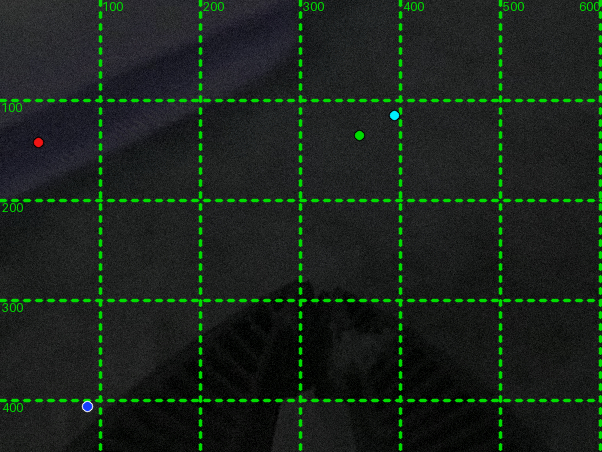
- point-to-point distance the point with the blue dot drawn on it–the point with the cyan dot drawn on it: 0.103 meters
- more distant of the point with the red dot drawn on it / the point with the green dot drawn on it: the point with the green dot drawn on it
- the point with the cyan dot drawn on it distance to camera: 0.188 meters
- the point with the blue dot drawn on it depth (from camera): 0.169 meters
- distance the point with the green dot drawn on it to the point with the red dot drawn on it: 0.077 meters
